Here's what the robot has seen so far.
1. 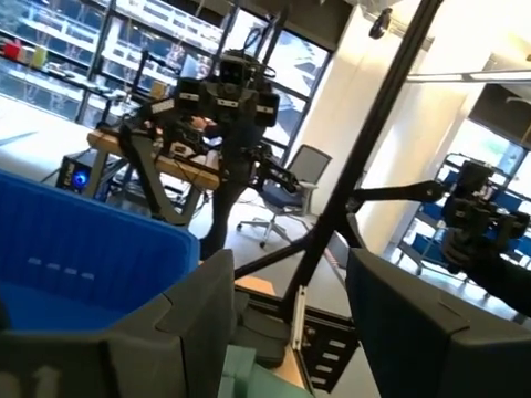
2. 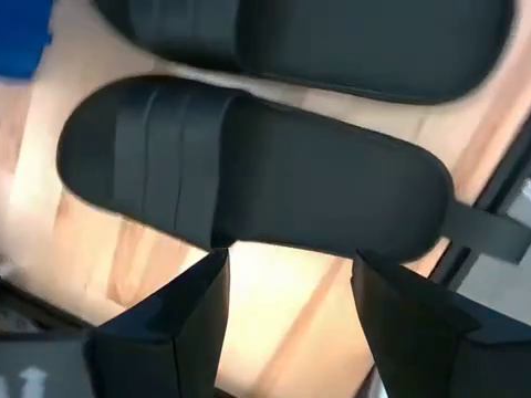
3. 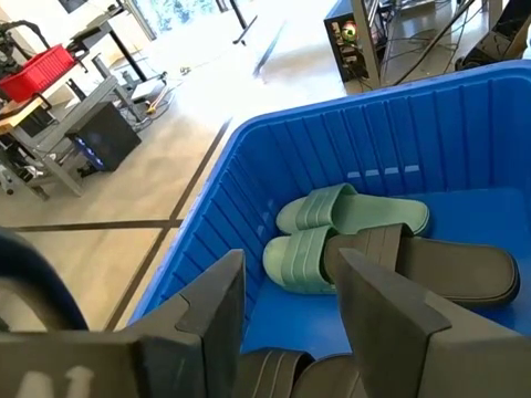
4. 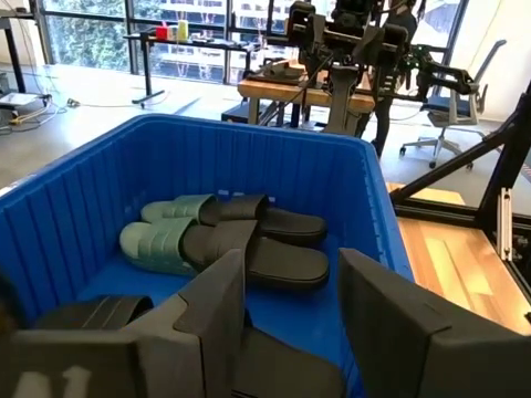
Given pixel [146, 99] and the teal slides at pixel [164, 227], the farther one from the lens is pixel [146, 99].
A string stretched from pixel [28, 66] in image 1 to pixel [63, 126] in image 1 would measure 3 feet.
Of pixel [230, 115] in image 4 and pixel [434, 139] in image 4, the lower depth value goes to pixel [230, 115] in image 4.
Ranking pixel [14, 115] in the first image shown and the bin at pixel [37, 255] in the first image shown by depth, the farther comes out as pixel [14, 115] in the first image shown.
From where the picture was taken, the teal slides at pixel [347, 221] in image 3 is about 2 feet away.
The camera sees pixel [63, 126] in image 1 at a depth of 15 feet.
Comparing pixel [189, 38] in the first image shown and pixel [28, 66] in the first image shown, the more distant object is pixel [189, 38] in the first image shown.
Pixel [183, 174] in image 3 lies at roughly 9 feet from the camera.
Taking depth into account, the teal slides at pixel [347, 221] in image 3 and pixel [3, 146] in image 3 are 12 feet apart.
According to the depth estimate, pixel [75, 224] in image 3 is 10 feet from the camera.
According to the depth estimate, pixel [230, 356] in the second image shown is 1 foot from the camera.
